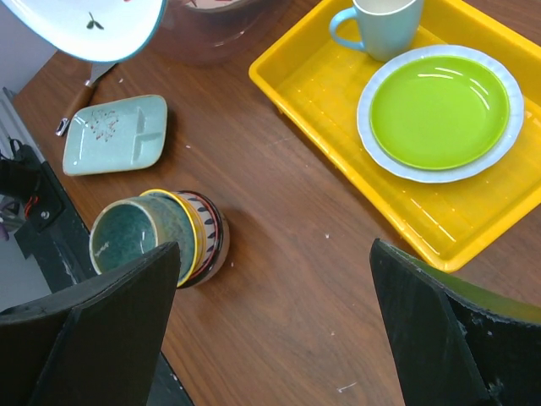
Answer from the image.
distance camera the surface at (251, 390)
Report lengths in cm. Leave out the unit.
42.2

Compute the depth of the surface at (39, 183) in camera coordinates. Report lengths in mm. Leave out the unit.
622

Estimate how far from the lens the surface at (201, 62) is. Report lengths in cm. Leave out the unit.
58.5

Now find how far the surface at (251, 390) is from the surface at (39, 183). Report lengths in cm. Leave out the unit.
54.1

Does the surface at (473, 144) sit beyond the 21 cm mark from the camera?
Yes.

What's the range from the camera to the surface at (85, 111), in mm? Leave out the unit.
613

